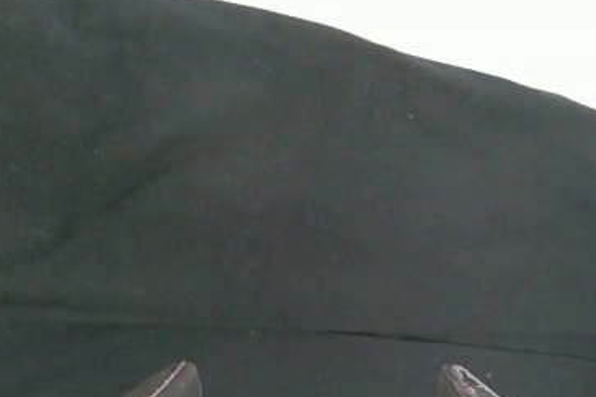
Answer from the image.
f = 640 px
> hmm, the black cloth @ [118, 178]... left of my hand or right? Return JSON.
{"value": "left"}
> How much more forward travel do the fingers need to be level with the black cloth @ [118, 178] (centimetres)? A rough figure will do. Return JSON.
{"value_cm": 11}
